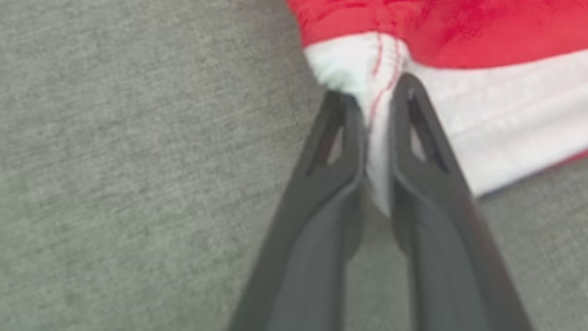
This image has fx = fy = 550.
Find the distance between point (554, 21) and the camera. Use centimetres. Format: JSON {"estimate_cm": 12.9}
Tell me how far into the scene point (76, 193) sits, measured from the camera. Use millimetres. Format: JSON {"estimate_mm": 133}
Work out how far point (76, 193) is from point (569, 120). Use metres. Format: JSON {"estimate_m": 0.115}
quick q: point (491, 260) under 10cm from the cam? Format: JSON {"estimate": true}
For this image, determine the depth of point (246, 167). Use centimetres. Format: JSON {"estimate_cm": 13.2}
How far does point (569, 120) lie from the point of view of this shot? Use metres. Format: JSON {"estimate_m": 0.126}
